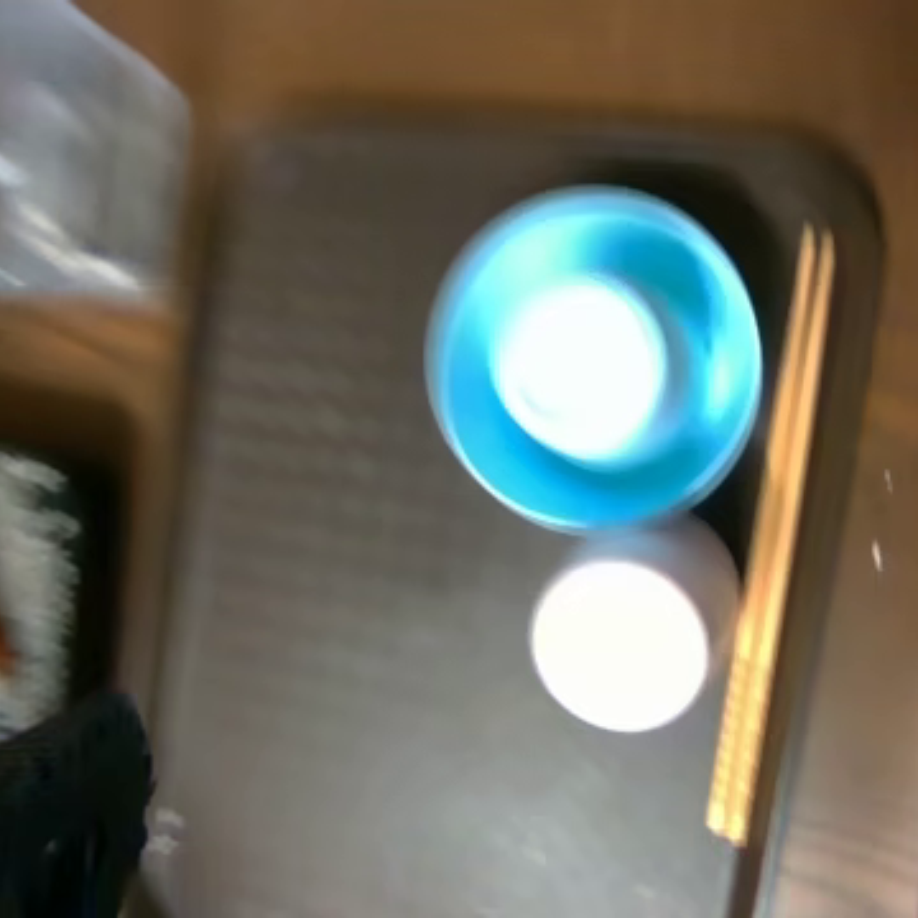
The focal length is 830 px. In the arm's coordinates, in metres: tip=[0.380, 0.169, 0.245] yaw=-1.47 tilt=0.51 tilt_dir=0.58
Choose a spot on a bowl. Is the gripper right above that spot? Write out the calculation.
Bowl: at (592, 335)
Going straight down, the gripper lands at: (674, 577)
Gap right in the image ~ -0.025 m
Gap up in the image ~ 0.075 m
Image right, in the arm's axes = (cos(yaw), sin(yaw)) = (cos(-1.47), sin(-1.47)) = (0.101, -0.995)
Image up, in the arm's axes = (-sin(yaw), cos(yaw)) = (0.995, 0.101)
Move = gap right * image right + gap up * image up = -0.025 * (0.101, -0.995) + 0.075 * (0.995, 0.101) = (0.072, 0.032) m
Target = tip + move = (0.380, 0.169) + (0.072, 0.032) = (0.452, 0.201) m
Distance to move = sqrt(0.072**2 + 0.032**2) = 0.079 m
Lined up (within 0.02 m)? 0.079 >= 0.02, so no
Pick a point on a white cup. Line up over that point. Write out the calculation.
White cup: at (638, 600)
Going straight down, the gripper lands at: (674, 577)
Gap right in the image ~ -0.011 m
Gap up in the image ~ -0.007 m
Image right, in the arm's axes = (cos(yaw), sin(yaw)) = (cos(-1.47), sin(-1.47)) = (0.101, -0.995)
Image up, in the arm's axes = (-sin(yaw), cos(yaw)) = (0.995, 0.101)
Move = gap right * image right + gap up * image up = -0.011 * (0.101, -0.995) + (-0.007) * (0.995, 0.101) = (-0.008, 0.010) m
Target = tip + move = (0.380, 0.169) + (-0.008, 0.010) = (0.372, 0.179) m
Distance to move = sqrt((-0.008)**2 + 0.010**2) = 0.013 m
Lined up before the move (within 0.02 m)? 0.013 < 0.02, so yes
